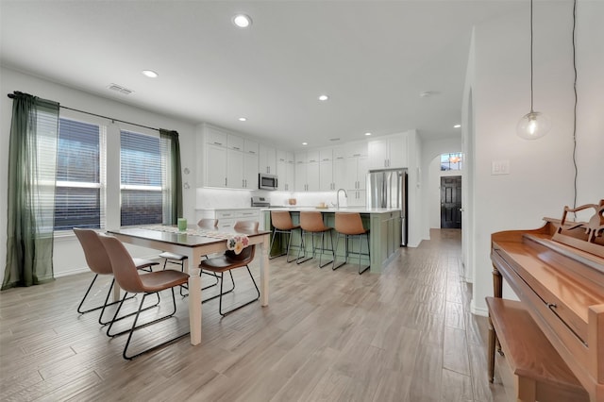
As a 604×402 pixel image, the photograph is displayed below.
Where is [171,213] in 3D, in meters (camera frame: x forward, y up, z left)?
(4.39, -0.23, 2.41)

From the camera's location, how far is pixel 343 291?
2.77m

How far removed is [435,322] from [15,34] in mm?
4659

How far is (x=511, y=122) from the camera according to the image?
6.74 ft

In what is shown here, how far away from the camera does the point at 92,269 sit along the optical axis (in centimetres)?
212

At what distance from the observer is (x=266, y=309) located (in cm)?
234

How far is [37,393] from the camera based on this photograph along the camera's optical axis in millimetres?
1306

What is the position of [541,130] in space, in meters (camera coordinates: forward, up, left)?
(1.89, 0.56, -1.90)

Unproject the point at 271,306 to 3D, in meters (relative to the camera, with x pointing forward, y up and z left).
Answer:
(2.39, -1.06, 0.31)

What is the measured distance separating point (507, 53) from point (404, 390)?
8.94 feet

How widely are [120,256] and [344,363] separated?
1.69m

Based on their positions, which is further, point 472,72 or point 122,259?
point 472,72

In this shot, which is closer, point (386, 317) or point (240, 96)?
point (386, 317)

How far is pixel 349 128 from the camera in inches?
208

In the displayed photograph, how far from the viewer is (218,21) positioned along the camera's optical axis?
209 cm

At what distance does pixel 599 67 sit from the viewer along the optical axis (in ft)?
5.34

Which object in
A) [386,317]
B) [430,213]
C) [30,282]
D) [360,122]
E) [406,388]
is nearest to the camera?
[406,388]

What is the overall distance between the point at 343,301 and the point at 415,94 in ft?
10.3

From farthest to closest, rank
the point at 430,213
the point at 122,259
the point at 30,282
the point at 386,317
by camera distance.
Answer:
the point at 430,213, the point at 30,282, the point at 386,317, the point at 122,259

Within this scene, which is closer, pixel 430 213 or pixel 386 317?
pixel 386 317

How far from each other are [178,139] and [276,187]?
2815 mm

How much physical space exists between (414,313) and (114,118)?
494 cm

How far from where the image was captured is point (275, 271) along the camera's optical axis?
3.51 meters
